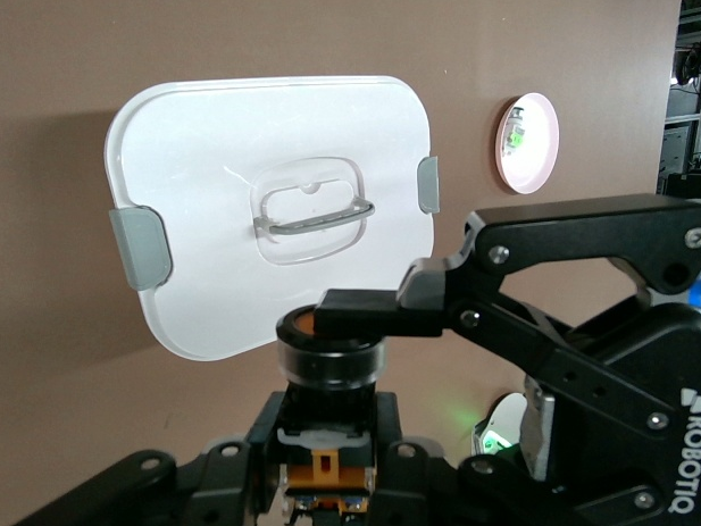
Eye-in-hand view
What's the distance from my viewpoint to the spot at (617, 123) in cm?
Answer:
103.6 cm
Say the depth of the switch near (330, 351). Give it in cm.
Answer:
12.2 cm
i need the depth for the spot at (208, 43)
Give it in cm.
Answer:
48.5 cm
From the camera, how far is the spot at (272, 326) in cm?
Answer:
42.4 cm
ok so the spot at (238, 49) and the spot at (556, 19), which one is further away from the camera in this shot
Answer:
the spot at (556, 19)
